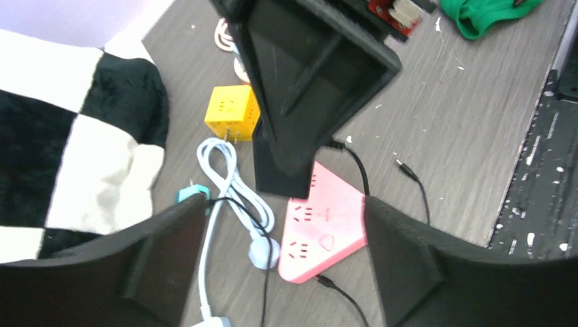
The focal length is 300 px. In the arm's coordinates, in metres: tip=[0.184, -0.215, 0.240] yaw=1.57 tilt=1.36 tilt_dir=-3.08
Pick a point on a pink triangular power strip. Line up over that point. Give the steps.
Pink triangular power strip: at (324, 231)
Going straight down, the gripper lands at: (334, 262)
Offset right in the image ≈ -0.007 m
Offset up in the image ≈ 0.030 m
Image right, in the arm's axes = (cos(yaw), sin(yaw)) = (cos(1.57), sin(1.57)) = (0.001, 1.000)
Image up, in the arm's axes = (-sin(yaw), cos(yaw)) = (-1.000, 0.001)
Move = offset right * image right + offset up * image up = -0.007 * (0.001, 1.000) + 0.030 * (-1.000, 0.001) = (-0.030, -0.007) m
Goal = tip + move = (0.184, -0.215) + (-0.030, -0.007) = (0.154, -0.222) m
Distance to move = sqrt((-0.030)^2 + (-0.007)^2) = 0.031 m
Already lined up (within 0.02 m)? 0.031 >= 0.02, so no
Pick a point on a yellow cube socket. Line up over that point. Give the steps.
Yellow cube socket: at (232, 117)
Going straight down, the gripper lands at: (334, 262)
Offset right in the image ≈ -0.118 m
Offset up in the image ≈ 0.186 m
Image right, in the arm's axes = (cos(yaw), sin(yaw)) = (cos(1.57), sin(1.57)) = (0.001, 1.000)
Image up, in the arm's axes = (-sin(yaw), cos(yaw)) = (-1.000, 0.001)
Move = offset right * image right + offset up * image up = -0.118 * (0.001, 1.000) + 0.186 * (-1.000, 0.001) = (-0.186, -0.118) m
Goal = tip + move = (0.184, -0.215) + (-0.186, -0.118) = (-0.002, -0.333) m
Distance to move = sqrt((-0.186)^2 + (-0.118)^2) = 0.220 m
Already lined up (within 0.02 m)? 0.220 >= 0.02, so no
